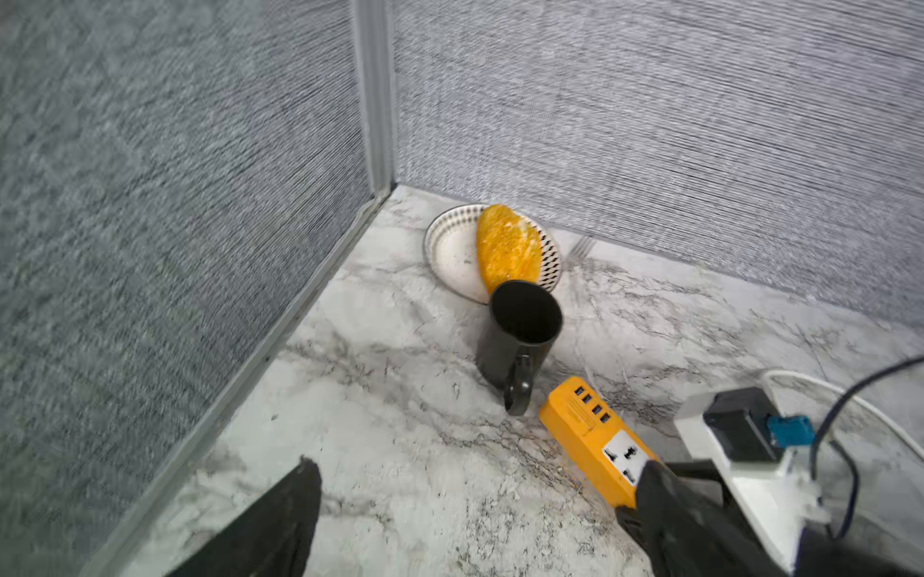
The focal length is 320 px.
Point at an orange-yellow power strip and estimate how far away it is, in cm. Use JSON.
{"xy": [601, 443], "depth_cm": 28.1}
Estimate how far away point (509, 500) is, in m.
0.299
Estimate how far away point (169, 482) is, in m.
0.272
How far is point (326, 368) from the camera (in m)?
0.347
